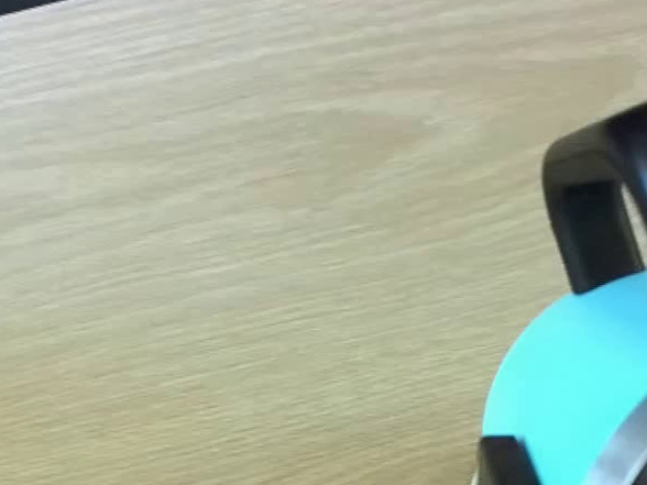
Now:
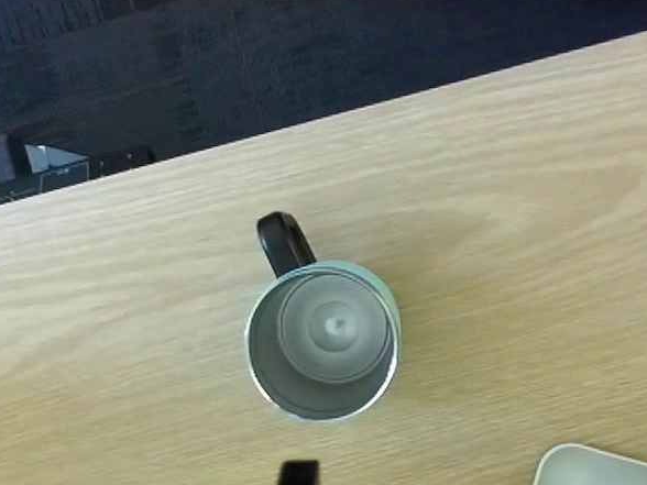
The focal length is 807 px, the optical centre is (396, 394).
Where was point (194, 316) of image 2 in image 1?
[28, 248]
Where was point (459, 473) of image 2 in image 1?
[384, 453]
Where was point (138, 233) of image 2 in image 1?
out of view
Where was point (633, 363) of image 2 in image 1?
hidden
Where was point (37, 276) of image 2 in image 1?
out of view
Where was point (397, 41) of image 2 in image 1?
out of view
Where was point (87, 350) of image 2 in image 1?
out of view
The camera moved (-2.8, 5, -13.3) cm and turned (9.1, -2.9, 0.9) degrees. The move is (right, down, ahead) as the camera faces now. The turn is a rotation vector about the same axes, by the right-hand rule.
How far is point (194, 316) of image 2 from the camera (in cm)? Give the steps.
Same point in image 1: (28, 248)
Lens distortion: small
With the camera's turn undone = (28, 248) rotated by (-9.1, 2.9, -0.9) degrees = (80, 385)
Disparity in x = 80 - 194 = -114 px
Pixels from centre = 80 - 396 = -316 px
Depth = (focal length * move right - pixels from centre * move ahead) / disparity = (807 * (-2.8) - (-316) * (-13.3)) / (-114) = (-2259.6 - 4202.8) / (-114) = -6462.4 / (-114) = 56.7 cm
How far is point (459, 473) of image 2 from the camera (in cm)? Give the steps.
Same point in image 1: (384, 453)
Lens distortion: small
With the camera's turn undone = (384, 453) rotated by (-9.1, 2.9, -0.9) degrees = (427, 584)
Disparity in y = 584 - 473 = 111 px
Pixels from centre = 584 - 394 = 190 px
Depth = (focal length * move down - pixels from centre * move ahead) / disparity = (807 * 5 - 190 * (-13.3)) / 111 = (4035 - (-2527)) / 111 = 6562 / 111 = 59.1 cm
